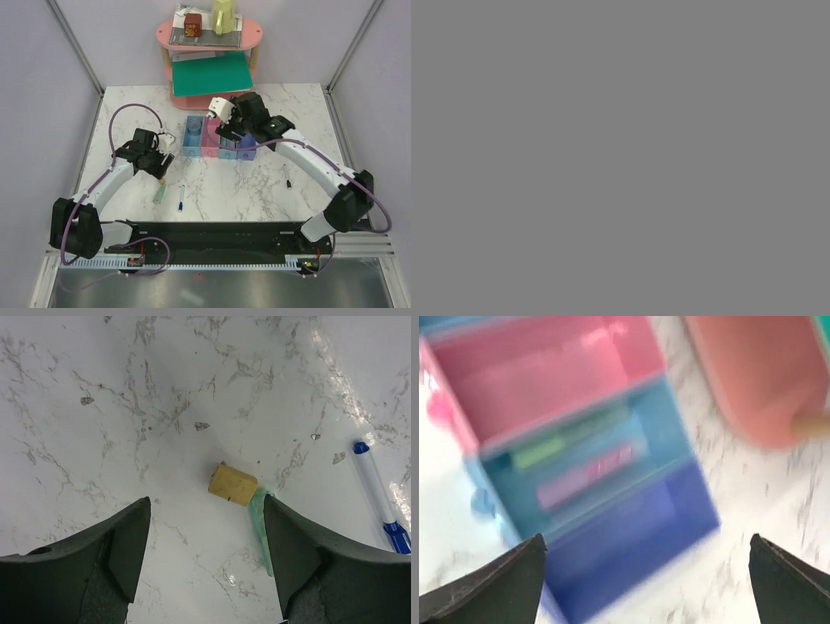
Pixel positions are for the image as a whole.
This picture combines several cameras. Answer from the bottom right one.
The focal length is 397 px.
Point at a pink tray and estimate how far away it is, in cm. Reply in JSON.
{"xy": [547, 363], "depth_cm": 34.6}
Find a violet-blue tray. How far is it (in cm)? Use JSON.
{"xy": [634, 532], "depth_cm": 39.7}
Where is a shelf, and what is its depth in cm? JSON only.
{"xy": [734, 338], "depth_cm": 41.9}
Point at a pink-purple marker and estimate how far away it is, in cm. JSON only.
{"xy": [587, 475], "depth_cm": 35.2}
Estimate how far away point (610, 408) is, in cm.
36.4
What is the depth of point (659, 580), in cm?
42.1
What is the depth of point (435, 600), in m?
0.088
